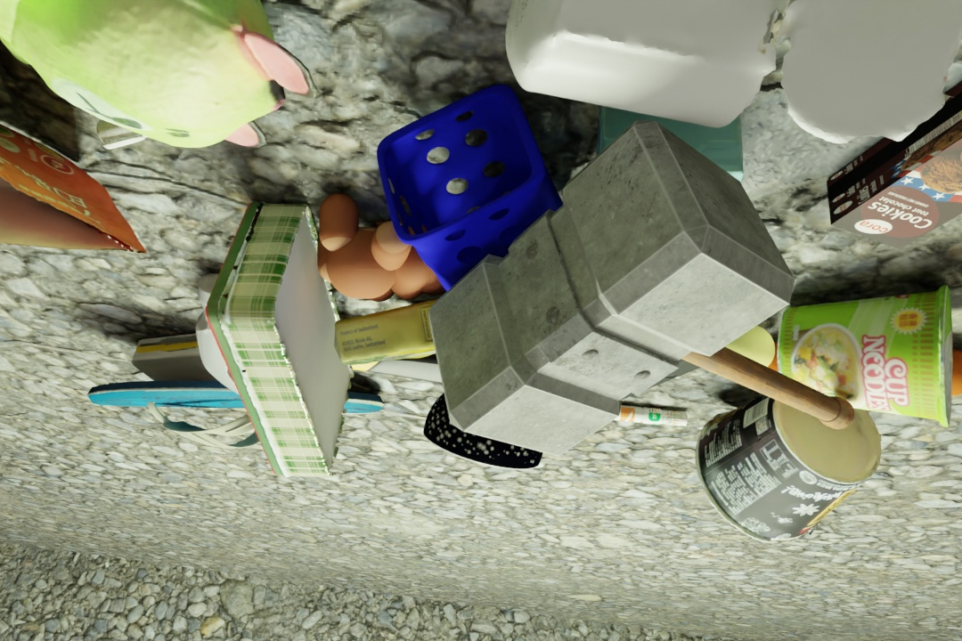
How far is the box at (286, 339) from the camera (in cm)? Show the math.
Endpoints: (251, 204), (316, 476)
True size ≈ 21.0 cm
Size in pixels = √((316 - 251)² + (476 - 204)²) = 280 px
Focal length ≈ 820 px
Depth = focal length · true size / size in pixels = 820 · 21.0 / 280 = 61.5 cm
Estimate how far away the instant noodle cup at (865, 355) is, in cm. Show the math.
Endpoints: (777, 355), (952, 355)
True size ≈ 12.6 cm
Size in pixels = 952 - 777 = 175 px
Depth = focal length · true size / size in pixels = 820 · 12.6 / 175 = 59.0 cm
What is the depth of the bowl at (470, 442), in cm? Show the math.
Endpoints: (431, 406), (535, 466)
True size ≈ 11.8 cm
Size in pixels = √((535 - 431)² + (466 - 406)²) = 120 px
Depth = focal length · true size / size in pixels = 820 · 11.8 / 120 = 80.6 cm
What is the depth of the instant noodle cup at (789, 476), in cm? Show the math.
Endpoints: (696, 460), (880, 460)
True size ≈ 16.6 cm
Size in pixels = 880 - 696 = 184 px
Depth = focal length · true size / size in pixels = 820 · 16.6 / 184 = 74.0 cm
